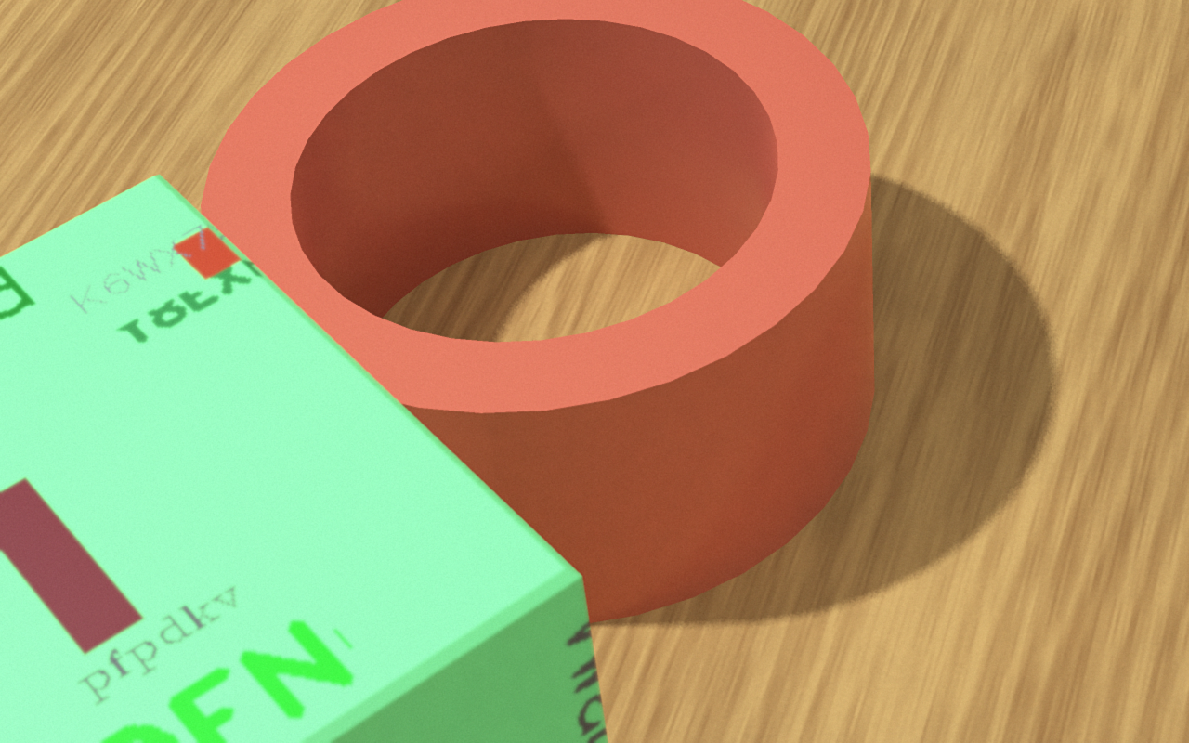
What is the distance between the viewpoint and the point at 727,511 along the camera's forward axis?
35.5 cm

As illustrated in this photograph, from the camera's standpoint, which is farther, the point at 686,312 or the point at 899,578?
the point at 899,578

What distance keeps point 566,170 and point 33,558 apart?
24.8cm

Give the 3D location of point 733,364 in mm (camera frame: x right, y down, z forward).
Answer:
(20, -1, 335)

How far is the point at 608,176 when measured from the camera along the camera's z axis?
1.362 ft

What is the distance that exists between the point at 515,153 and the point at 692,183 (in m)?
0.03

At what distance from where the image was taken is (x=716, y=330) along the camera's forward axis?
1.105 feet

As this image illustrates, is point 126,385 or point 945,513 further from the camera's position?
point 945,513

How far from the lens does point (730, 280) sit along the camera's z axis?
1.128ft

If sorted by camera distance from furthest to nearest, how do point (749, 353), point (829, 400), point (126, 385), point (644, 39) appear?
point (644, 39) > point (829, 400) > point (749, 353) > point (126, 385)

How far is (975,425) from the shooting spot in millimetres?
384

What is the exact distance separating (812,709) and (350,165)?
0.390 feet

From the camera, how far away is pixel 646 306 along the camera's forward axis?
411mm

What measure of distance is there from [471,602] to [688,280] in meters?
0.25

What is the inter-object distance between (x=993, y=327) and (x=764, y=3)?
0.332ft

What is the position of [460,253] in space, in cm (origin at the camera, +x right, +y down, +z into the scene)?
(-2.4, -2.1, 42.3)

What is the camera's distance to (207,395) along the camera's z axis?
18.6cm

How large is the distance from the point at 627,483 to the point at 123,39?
191 millimetres

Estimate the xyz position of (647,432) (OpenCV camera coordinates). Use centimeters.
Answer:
(0.8, 0.9, 33.6)

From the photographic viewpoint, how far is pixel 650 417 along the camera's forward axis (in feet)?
1.10

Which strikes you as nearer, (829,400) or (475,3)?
(829,400)

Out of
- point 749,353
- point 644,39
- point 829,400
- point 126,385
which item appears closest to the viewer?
point 126,385

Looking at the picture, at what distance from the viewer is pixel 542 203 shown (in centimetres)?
42.1
